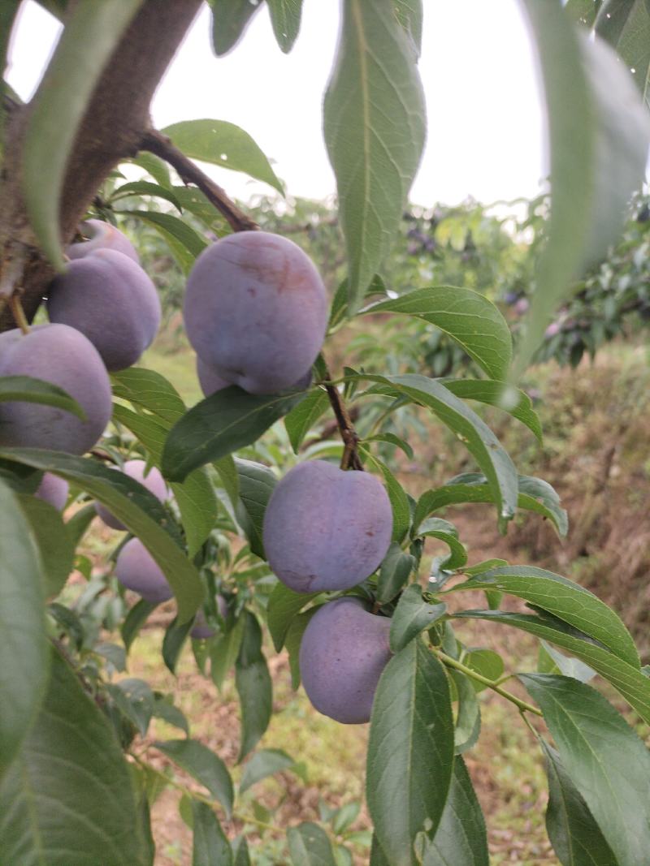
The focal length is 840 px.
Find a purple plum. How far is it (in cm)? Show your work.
Location: (257, 311)
Endpoints: (239, 233), (274, 392)
Size in the image = √((274 − 239)² + (392 − 233)²) = 163 px
Physical size ≈ 5.3 cm
Distance from the camera = focal length × physical size / size in the image = 840 × 5.3 / 163 = 27.3 cm
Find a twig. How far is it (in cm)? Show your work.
Location: (197, 179)
Endpoints: (145, 132), (251, 230)
Size in the image = √((251 − 145)² + (230 − 132)²) = 144 px
Physical size ≈ 5.0 cm
Distance from the camera = focal length × physical size / size in the image = 840 × 5.0 / 144 = 29.2 cm
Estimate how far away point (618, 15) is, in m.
0.342
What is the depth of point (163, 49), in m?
0.262
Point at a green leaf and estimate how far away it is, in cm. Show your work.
Location: (561, 604)
Endpoints: (491, 569), (638, 652)
Size in the image = √((638 − 491)² + (652 − 569)²) = 169 px
Physical size ≈ 6.8 cm
Distance from the camera = focal length × physical size / size in the image = 840 × 6.8 / 169 = 33.8 cm
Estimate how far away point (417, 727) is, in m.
0.308
